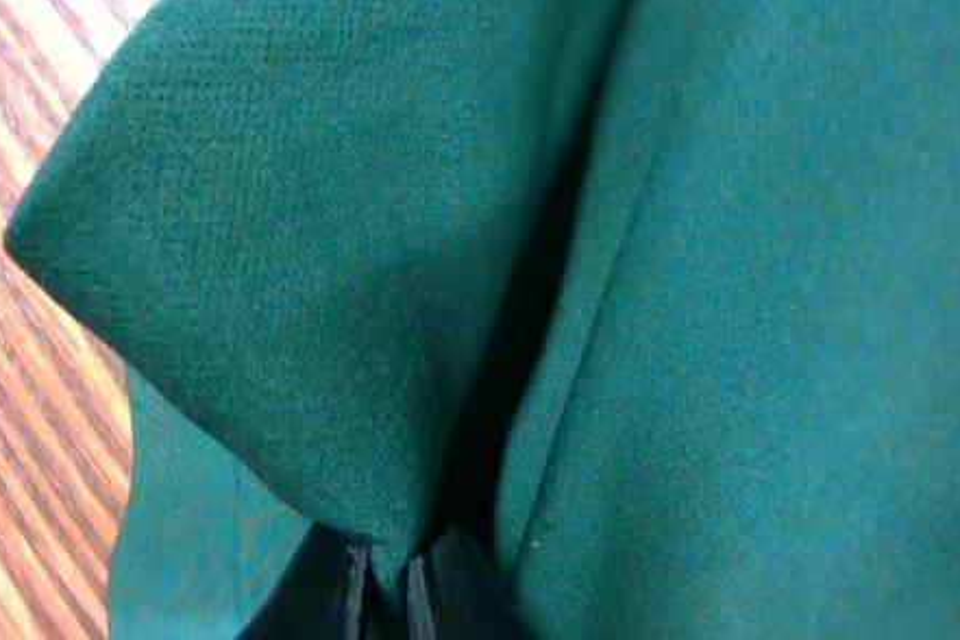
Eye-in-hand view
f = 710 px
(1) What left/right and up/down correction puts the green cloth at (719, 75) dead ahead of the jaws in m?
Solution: right by 0.048; up by 0.051
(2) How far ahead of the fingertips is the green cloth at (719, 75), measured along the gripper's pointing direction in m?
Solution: 0.034
